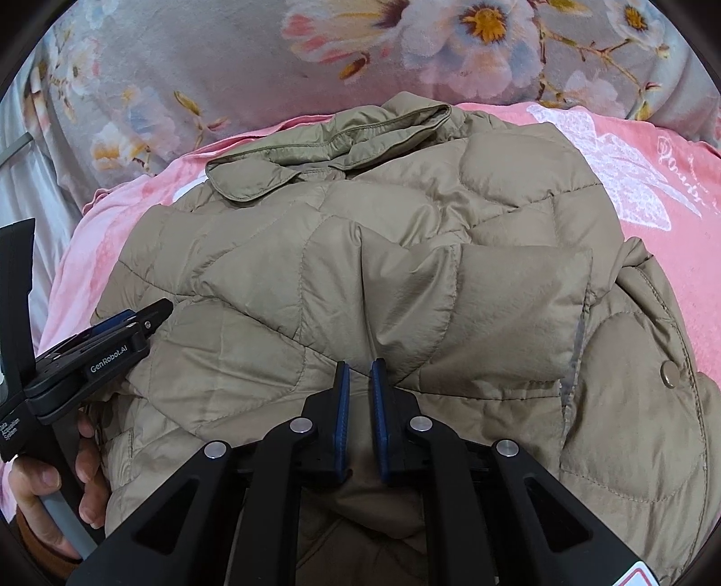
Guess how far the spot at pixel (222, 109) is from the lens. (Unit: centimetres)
33.6 centimetres.

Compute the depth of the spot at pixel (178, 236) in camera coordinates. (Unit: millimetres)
203 millimetres.

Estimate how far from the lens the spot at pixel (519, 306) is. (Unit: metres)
0.081 metres.

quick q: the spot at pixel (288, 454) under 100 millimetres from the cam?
Yep.

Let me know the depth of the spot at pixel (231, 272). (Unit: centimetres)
13.6 centimetres.

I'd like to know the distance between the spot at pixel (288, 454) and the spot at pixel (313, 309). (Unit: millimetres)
70 millimetres.

